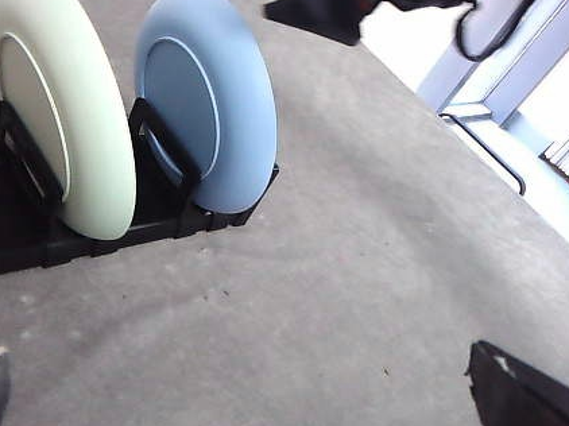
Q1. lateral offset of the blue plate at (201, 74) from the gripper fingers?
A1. 3.2 cm to the left.

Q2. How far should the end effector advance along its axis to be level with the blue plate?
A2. 37.5 cm.

